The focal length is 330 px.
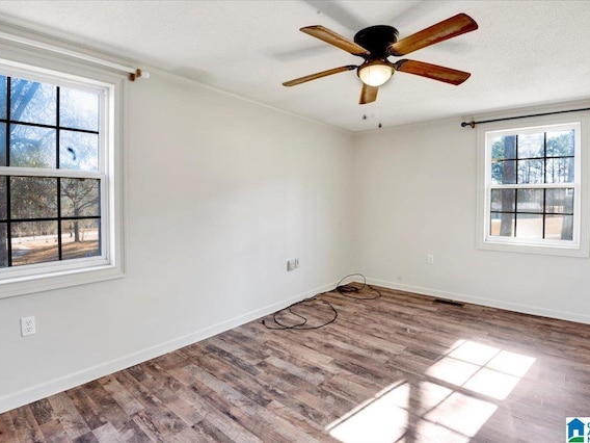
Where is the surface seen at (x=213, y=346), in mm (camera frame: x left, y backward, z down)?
(724, -2963, 1112)

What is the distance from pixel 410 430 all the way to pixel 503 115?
3.57m

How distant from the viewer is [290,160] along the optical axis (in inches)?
159

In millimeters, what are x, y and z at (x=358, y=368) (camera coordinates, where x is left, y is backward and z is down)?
(-495, -2563, 1137)

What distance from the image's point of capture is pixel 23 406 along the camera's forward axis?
2.12 metres

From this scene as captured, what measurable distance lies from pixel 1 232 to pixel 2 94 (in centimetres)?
88

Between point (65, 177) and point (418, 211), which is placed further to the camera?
point (418, 211)

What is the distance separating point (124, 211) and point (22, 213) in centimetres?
60

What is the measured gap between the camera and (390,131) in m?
4.77

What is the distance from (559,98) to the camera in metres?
3.35

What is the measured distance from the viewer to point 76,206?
2.46 m

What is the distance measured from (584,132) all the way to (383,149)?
224 centimetres

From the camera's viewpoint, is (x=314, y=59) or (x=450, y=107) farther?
(x=450, y=107)

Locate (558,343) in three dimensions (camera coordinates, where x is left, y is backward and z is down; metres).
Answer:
(-2.38, -2.97, 1.10)

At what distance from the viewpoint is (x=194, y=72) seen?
9.12 ft

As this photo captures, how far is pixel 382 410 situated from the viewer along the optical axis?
2.07 meters

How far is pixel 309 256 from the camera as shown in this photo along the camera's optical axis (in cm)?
439

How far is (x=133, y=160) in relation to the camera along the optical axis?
261cm

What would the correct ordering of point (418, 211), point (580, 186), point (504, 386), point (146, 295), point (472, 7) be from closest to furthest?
point (472, 7), point (504, 386), point (146, 295), point (580, 186), point (418, 211)

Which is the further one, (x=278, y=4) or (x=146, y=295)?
(x=146, y=295)

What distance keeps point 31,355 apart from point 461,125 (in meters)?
4.70

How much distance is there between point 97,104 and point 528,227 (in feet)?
14.9

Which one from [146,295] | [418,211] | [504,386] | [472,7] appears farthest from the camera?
[418,211]
